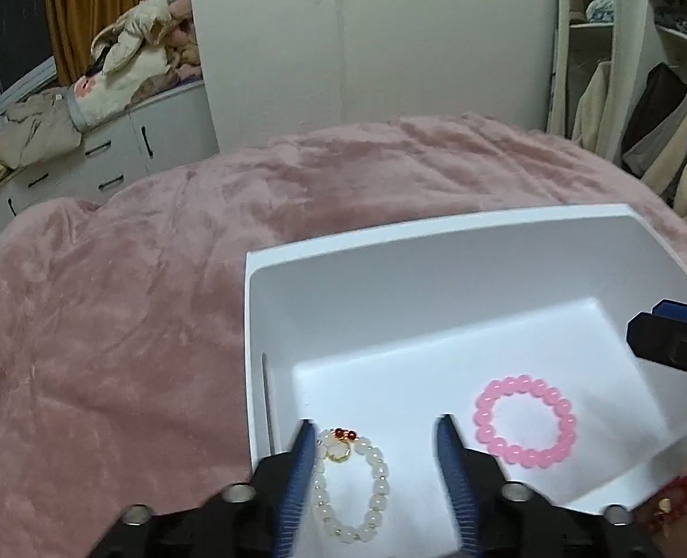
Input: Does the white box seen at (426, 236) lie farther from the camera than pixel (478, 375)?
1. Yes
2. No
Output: 2
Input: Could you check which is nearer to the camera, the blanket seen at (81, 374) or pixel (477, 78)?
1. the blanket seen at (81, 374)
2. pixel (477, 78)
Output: 1
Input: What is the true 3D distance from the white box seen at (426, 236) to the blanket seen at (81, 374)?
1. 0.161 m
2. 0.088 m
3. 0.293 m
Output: 3
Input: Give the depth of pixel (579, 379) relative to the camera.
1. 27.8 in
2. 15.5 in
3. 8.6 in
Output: 3
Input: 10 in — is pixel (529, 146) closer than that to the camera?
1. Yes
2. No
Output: 2
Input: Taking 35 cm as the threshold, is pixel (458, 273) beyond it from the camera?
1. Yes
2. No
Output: 2
